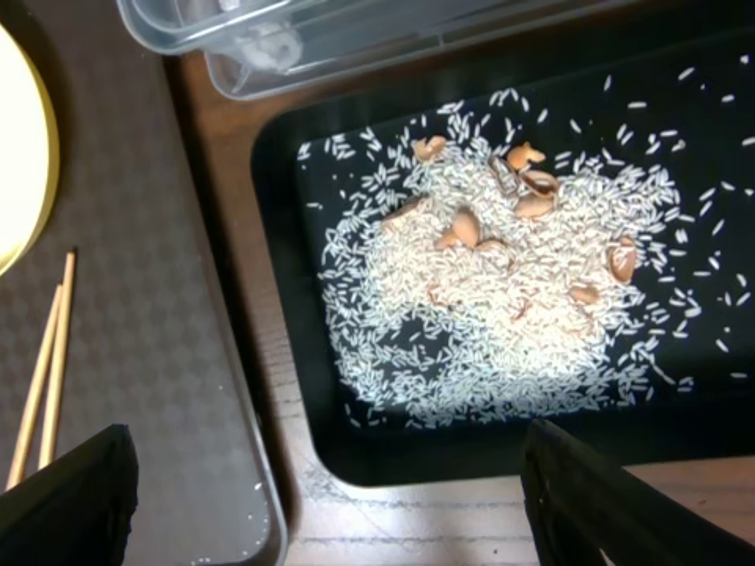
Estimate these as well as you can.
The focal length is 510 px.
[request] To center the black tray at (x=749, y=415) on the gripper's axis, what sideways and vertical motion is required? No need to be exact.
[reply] Shift 198 mm to the right and 83 mm down.
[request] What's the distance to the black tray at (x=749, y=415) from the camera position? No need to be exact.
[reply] 233 mm or so.
